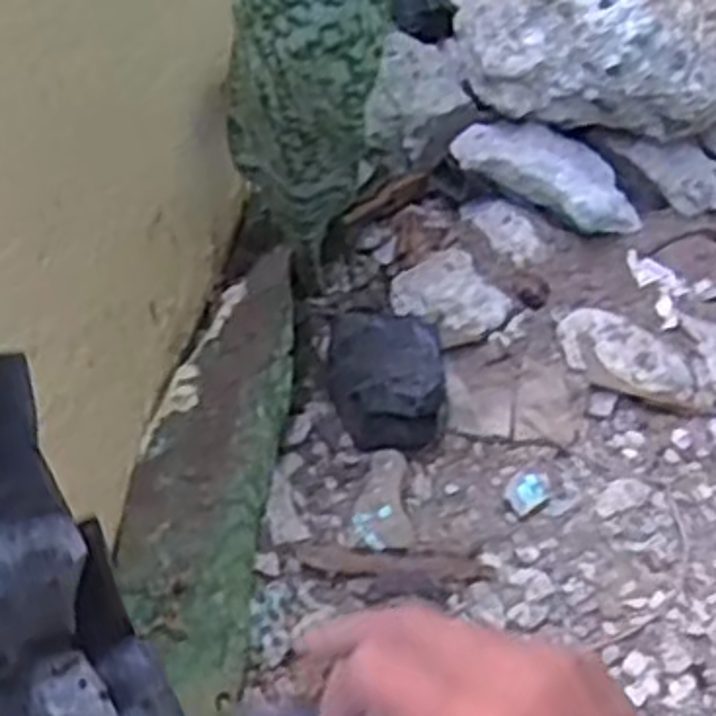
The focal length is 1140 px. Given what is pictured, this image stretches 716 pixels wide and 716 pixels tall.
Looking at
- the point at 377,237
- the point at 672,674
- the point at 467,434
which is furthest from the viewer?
the point at 377,237

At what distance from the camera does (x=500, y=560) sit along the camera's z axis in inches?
28.01

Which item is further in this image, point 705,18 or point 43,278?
point 705,18

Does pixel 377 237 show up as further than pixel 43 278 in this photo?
Yes

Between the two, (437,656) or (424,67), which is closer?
(437,656)

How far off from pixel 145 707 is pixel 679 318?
25.35 inches

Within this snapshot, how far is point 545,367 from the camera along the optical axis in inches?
33.41

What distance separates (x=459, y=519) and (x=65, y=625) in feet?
1.47

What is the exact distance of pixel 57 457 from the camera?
0.58 m

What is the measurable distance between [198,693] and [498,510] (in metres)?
0.24

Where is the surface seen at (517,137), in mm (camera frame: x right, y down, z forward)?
(130, -178, 926)

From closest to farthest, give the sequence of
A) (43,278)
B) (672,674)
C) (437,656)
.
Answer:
(437,656) → (43,278) → (672,674)

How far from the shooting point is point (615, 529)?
2.413 feet

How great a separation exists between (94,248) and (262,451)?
0.551 ft

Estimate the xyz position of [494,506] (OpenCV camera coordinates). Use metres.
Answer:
(0.090, 0.098, 0.750)

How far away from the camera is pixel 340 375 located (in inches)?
31.16

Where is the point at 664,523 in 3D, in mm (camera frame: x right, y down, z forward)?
(201, 109, 742)

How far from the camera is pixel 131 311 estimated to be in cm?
71.1

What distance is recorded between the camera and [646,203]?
956 mm

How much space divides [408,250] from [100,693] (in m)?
0.69

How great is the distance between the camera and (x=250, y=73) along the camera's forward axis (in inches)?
23.89

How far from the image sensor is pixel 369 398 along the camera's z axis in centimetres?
75.8

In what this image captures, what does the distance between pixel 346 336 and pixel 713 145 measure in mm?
388
